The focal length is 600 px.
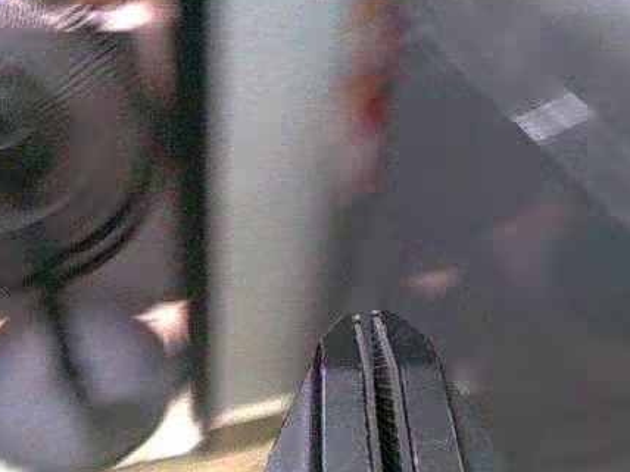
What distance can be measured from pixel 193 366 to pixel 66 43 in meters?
0.412

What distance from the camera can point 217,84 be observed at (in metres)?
0.512

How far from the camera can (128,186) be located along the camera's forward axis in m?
0.667

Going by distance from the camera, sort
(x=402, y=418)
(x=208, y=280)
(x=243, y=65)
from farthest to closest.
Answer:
1. (x=208, y=280)
2. (x=243, y=65)
3. (x=402, y=418)

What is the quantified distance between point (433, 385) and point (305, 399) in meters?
0.018

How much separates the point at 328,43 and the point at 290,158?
11.8 cm

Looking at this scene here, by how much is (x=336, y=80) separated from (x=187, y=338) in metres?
0.382

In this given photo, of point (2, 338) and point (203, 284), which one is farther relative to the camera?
point (2, 338)

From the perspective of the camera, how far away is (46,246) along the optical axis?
2.157 ft

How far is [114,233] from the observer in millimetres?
674

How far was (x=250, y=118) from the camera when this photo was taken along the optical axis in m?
0.543

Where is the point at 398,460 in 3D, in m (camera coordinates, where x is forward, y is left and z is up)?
(0.072, -0.010, -0.028)

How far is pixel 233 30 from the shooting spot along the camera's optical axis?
0.484 m

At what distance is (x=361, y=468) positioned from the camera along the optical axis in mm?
72

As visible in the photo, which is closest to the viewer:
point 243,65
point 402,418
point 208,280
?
point 402,418

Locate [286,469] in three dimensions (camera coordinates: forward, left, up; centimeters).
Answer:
(7.5, 0.4, -3.0)

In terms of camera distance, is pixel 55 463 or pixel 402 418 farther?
pixel 55 463

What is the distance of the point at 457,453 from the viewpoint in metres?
0.075

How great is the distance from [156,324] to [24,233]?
1.358 feet

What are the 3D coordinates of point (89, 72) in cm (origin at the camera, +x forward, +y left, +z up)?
(60.6, 22.9, 16.5)

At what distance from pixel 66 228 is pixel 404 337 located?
641 millimetres

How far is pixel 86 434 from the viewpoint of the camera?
847 millimetres
